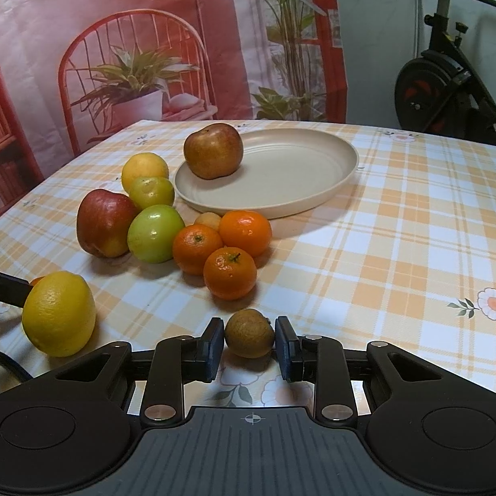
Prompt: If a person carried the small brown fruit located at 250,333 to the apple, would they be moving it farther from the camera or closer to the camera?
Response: farther

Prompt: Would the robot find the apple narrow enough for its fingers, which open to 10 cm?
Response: yes

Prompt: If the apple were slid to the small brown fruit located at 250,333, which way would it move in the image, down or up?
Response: down

